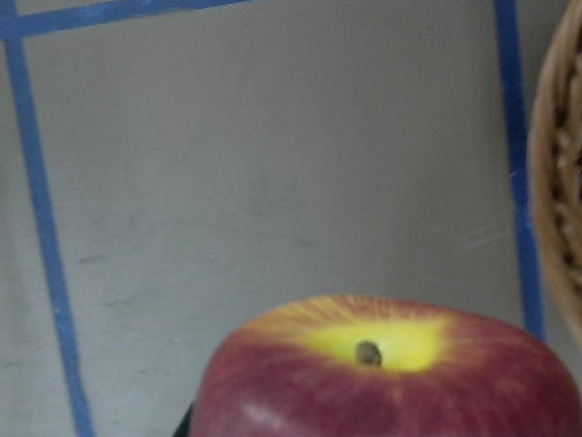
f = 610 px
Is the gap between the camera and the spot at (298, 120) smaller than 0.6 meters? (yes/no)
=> Yes
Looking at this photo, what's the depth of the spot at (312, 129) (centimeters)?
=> 29.5 centimeters
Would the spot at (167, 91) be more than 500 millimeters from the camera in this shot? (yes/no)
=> No
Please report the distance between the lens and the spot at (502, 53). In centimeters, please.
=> 27.9 centimeters
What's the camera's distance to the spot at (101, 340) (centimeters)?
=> 32.6 centimeters
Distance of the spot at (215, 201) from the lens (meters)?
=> 0.307 meters
